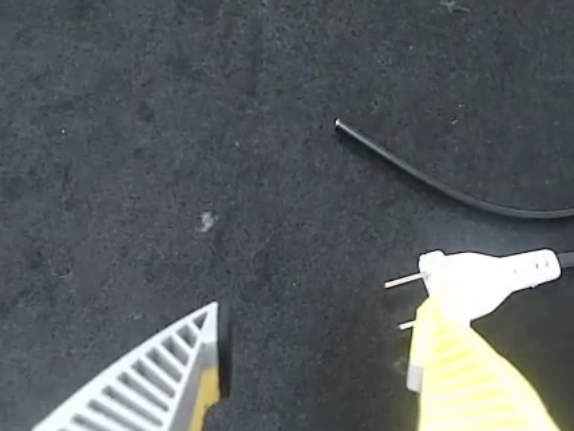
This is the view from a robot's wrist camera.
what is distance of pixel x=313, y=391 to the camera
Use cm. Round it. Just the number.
18
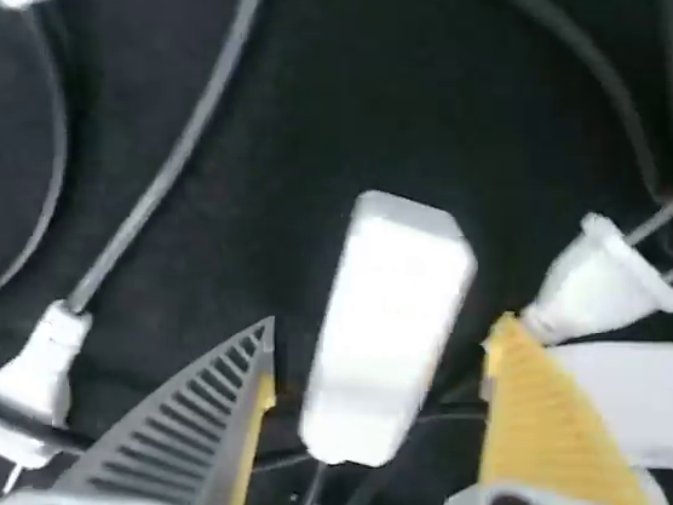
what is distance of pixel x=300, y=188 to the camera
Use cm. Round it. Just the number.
12
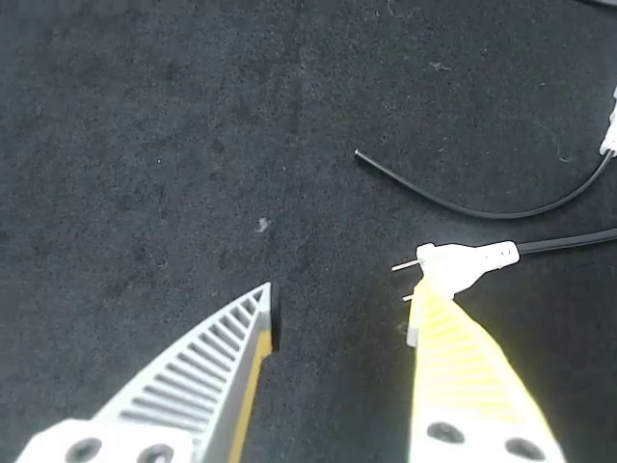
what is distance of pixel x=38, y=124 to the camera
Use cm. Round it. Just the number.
20
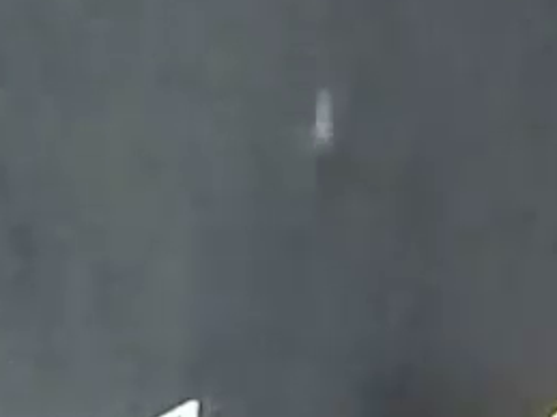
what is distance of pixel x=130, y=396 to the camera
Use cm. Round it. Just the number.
17
